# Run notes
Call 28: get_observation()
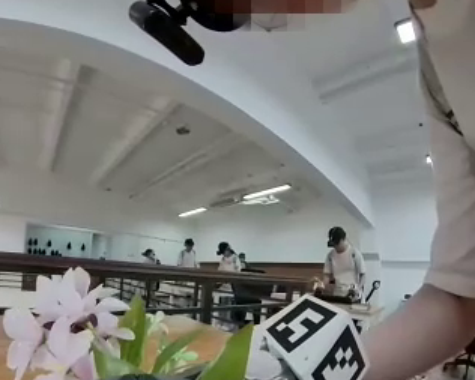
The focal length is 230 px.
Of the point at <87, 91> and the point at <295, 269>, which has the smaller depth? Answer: The point at <87, 91>.
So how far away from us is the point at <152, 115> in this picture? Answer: 3.91 metres.
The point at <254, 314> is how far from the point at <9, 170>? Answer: 6.36 metres.
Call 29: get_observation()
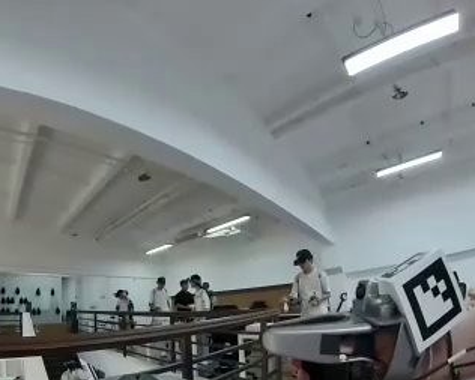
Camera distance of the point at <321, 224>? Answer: 4.49 metres.
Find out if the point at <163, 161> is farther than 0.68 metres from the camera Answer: Yes.
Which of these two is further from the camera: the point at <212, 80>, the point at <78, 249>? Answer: The point at <78, 249>.
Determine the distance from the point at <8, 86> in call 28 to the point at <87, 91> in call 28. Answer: 1.27 metres.
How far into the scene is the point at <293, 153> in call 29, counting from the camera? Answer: 4.43 metres.
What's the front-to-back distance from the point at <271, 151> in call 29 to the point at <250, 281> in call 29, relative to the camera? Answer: 2.33 metres.
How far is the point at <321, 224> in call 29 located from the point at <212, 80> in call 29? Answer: 3.11 metres.
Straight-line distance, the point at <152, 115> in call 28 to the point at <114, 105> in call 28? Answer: 0.66 metres.
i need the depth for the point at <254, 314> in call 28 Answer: 2.45 metres.
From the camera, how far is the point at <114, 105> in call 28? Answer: 3.54 metres.
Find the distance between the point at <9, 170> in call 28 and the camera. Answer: 3.96 metres.
